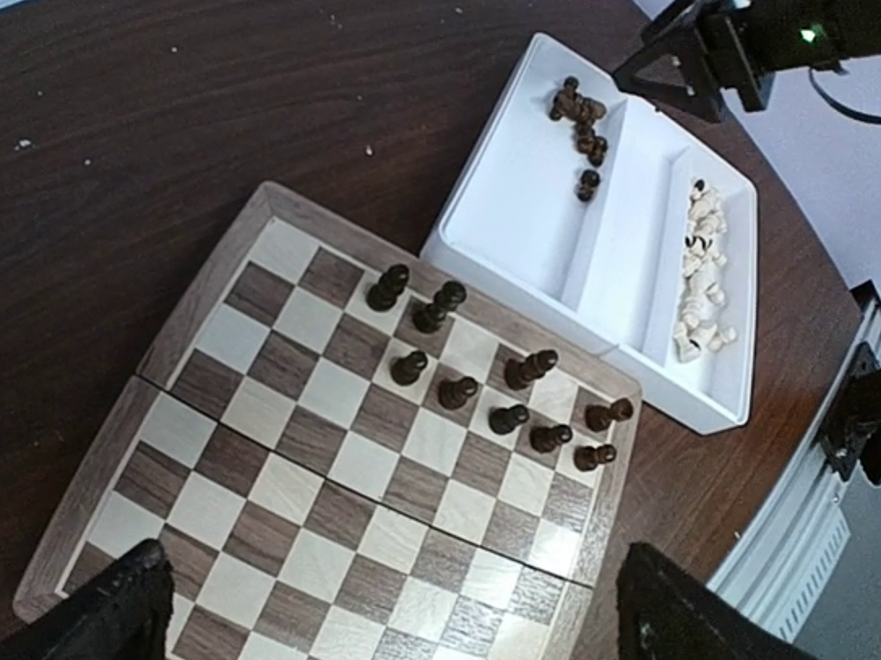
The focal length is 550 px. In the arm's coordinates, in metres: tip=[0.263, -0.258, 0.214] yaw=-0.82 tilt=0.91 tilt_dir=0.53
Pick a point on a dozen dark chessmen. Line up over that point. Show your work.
Dozen dark chessmen: at (526, 370)
Where the gripper would land: (298, 556)
Error right in the image ≈ 0.120 m
Error up in the image ≈ 0.103 m
Image right, in the arm's axes = (cos(yaw), sin(yaw)) = (cos(-0.82), sin(-0.82)) = (0.682, -0.731)
Image up, in the arm's axes = (-sin(yaw), cos(yaw)) = (0.731, 0.682)
Move = error right * image right + error up * image up = 0.120 * (0.682, -0.731) + 0.103 * (0.731, 0.682) = (0.157, -0.017) m
New position = tip + move = (0.263, -0.258) + (0.157, -0.017) = (0.420, -0.275) m
Distance to move = sqrt(0.157^2 + (-0.017)^2) = 0.158 m
Already lined up (within 0.02 m)? 0.158 >= 0.02, so no
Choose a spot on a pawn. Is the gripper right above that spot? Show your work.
Pawn: at (591, 458)
Where the gripper would land: (298, 556)
Error right in the image ≈ 0.168 m
Error up in the image ≈ 0.054 m
Image right, in the arm's axes = (cos(yaw), sin(yaw)) = (cos(-0.82), sin(-0.82)) = (0.682, -0.731)
Image up, in the arm's axes = (-sin(yaw), cos(yaw)) = (0.731, 0.682)
Move = error right * image right + error up * image up = 0.168 * (0.682, -0.731) + 0.054 * (0.731, 0.682) = (0.154, -0.086) m
New position = tip + move = (0.263, -0.258) + (0.154, -0.086) = (0.417, -0.344) m
Distance to move = sqrt(0.154^2 + (-0.086)^2) = 0.176 m
Lined up (within 0.02 m)? 0.176 >= 0.02, so no
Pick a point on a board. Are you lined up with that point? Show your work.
Board: at (346, 522)
Where the gripper would land: (298, 556)
Error right in the image ≈ 0.023 m
Error up in the image ≈ 0.018 m
Image right, in the arm's axes = (cos(yaw), sin(yaw)) = (cos(-0.82), sin(-0.82)) = (0.682, -0.731)
Image up, in the arm's axes = (-sin(yaw), cos(yaw)) = (0.731, 0.682)
Move = error right * image right + error up * image up = 0.023 * (0.682, -0.731) + 0.018 * (0.731, 0.682) = (0.029, -0.005) m
New position = tip + move = (0.263, -0.258) + (0.029, -0.005) = (0.292, -0.263) m
Distance to move = sqrt(0.029^2 + (-0.005)^2) = 0.029 m
Lined up (within 0.02 m)? 0.029 >= 0.02, so no
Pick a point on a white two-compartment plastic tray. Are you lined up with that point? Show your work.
White two-compartment plastic tray: at (591, 271)
Where the gripper would land: (298, 556)
Error right in the image ≈ 0.190 m
Error up in the image ≈ 0.186 m
Image right, in the arm's axes = (cos(yaw), sin(yaw)) = (cos(-0.82), sin(-0.82)) = (0.682, -0.731)
Image up, in the arm's axes = (-sin(yaw), cos(yaw)) = (0.731, 0.682)
Move = error right * image right + error up * image up = 0.190 * (0.682, -0.731) + 0.186 * (0.731, 0.682) = (0.266, -0.012) m
New position = tip + move = (0.263, -0.258) + (0.266, -0.012) = (0.529, -0.270) m
Distance to move = sqrt(0.266^2 + (-0.012)^2) = 0.266 m
Lined up (within 0.02 m)? 0.266 >= 0.02, so no
